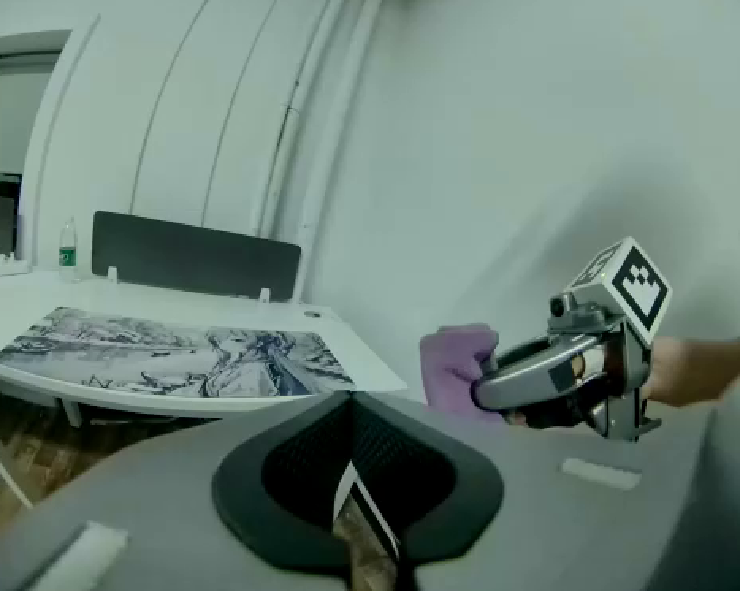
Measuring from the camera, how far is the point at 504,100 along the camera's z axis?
506 millimetres

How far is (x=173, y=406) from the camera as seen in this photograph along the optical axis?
0.32m

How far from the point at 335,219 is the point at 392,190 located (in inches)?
12.48

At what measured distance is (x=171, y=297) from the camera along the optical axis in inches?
26.48

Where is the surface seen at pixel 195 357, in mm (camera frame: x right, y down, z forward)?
(-387, 146, 451)

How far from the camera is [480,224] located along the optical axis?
0.58 m

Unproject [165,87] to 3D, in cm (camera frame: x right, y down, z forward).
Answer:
(-78.6, -81.1, 53.5)

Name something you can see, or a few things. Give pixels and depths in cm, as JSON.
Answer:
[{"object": "cloth", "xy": [455, 363], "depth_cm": 17.1}]

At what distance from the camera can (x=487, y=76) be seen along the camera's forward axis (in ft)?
1.75

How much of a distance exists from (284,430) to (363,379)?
0.55 m

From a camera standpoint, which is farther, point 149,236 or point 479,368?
point 149,236

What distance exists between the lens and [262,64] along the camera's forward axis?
68.6cm

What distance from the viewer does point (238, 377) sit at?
1.470ft

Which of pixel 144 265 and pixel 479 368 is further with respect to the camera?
pixel 144 265

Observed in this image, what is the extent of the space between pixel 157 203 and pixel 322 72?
93.0cm

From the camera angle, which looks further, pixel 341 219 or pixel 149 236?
pixel 341 219

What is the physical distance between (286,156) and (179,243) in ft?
1.75

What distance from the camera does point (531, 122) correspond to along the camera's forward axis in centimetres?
46.2
